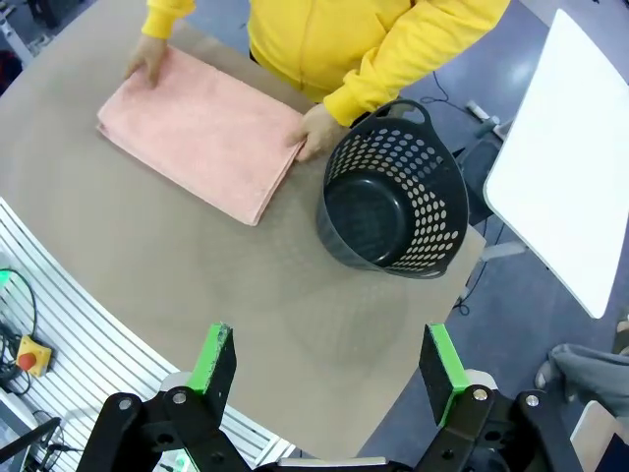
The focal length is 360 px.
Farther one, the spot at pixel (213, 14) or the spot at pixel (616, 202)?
The spot at pixel (213, 14).
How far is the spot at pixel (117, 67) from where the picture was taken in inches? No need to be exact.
About 26 inches.
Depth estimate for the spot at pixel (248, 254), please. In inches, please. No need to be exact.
About 26 inches.
